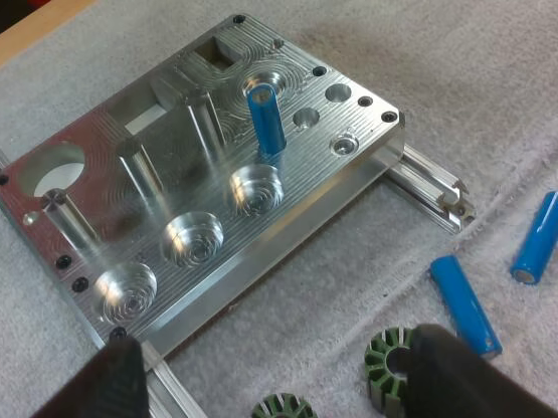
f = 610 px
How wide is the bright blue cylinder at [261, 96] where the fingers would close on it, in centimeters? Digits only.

1.7

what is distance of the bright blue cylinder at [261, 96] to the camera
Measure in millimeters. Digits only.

379

